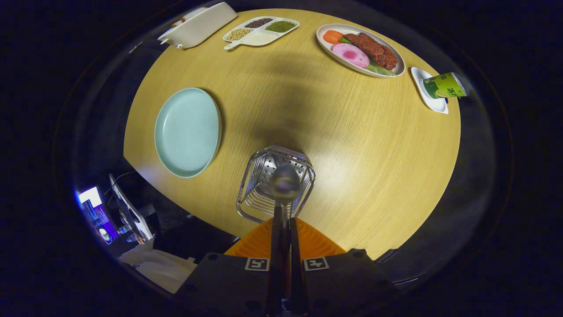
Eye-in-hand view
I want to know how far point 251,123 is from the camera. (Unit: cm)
Around 23.7 cm
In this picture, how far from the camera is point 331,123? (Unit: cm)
Around 22.0 cm
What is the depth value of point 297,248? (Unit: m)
Around 0.083 m
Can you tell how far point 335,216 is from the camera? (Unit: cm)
Around 25.4 cm
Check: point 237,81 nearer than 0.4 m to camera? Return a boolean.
True
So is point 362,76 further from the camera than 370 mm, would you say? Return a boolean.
False
